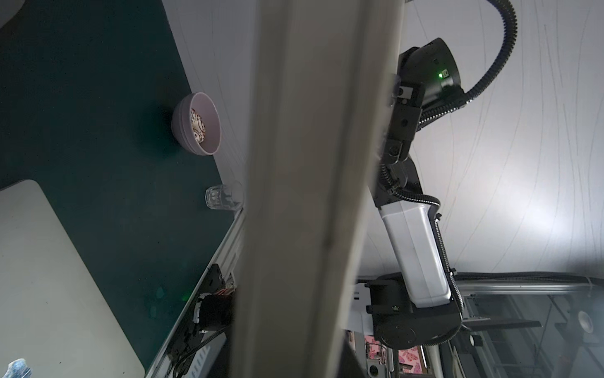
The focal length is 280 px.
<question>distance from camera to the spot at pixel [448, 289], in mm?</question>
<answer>415 mm</answer>
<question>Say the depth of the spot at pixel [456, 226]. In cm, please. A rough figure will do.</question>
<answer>74 cm</answer>
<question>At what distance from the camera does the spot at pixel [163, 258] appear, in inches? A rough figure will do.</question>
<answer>19 in</answer>
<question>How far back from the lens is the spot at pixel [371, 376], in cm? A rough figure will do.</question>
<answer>53 cm</answer>
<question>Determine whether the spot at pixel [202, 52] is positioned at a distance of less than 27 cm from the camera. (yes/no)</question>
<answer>No</answer>
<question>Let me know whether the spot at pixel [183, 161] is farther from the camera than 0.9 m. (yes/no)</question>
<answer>No</answer>
